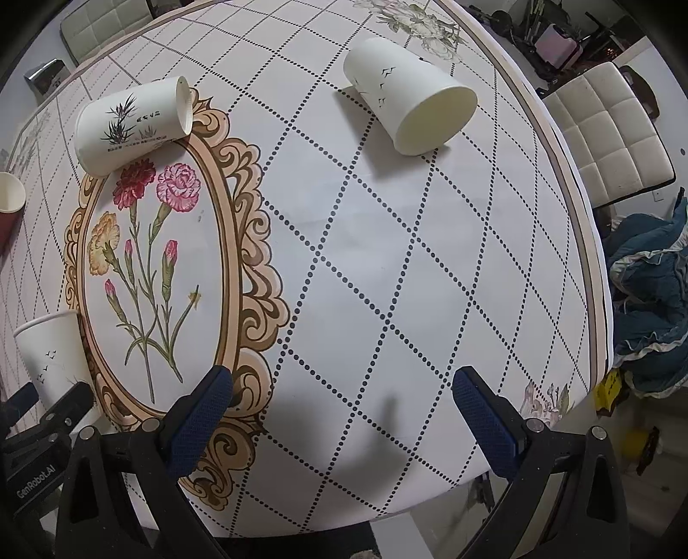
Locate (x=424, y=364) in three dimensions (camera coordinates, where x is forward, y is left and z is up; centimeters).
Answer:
(17.8, -5.9, -5.1)

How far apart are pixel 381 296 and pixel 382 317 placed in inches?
0.54

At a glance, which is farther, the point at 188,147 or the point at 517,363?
the point at 517,363

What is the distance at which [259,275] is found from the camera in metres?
0.17

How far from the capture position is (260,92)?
0.17 meters

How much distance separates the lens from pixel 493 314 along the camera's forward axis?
0.612 feet

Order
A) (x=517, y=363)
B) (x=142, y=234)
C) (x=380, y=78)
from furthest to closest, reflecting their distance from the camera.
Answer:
(x=517, y=363), (x=142, y=234), (x=380, y=78)

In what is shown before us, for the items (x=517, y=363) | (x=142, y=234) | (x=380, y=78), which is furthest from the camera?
(x=517, y=363)

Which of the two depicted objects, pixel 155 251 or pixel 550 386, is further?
pixel 550 386

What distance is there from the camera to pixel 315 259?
0.567 ft

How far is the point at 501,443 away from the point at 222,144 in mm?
243

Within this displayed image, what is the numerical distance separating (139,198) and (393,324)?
8.78 inches

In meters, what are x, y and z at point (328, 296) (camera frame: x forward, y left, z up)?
(0.172, 0.009, -0.003)

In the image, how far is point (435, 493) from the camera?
17.4cm

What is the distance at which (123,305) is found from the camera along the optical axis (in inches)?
6.09

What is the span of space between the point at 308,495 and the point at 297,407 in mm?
82

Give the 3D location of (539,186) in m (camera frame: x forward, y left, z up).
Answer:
(0.202, -0.204, 0.109)

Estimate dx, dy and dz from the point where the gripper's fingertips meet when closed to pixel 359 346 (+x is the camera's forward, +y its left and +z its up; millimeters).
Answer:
(44, -10, 1)

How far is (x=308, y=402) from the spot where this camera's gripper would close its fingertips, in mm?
59

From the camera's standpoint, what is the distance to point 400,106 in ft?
0.43

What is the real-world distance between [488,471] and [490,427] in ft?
0.61

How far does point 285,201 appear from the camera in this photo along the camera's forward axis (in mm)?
172

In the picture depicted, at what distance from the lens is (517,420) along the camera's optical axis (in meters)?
0.07

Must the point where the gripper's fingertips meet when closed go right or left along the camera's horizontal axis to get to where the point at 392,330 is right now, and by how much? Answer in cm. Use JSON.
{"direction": "right", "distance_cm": 3.3}

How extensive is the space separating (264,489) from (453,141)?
0.33m

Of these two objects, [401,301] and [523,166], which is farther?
[523,166]

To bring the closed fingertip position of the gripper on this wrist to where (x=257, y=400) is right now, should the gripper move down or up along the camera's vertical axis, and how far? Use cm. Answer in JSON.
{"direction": "down", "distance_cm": 3.7}
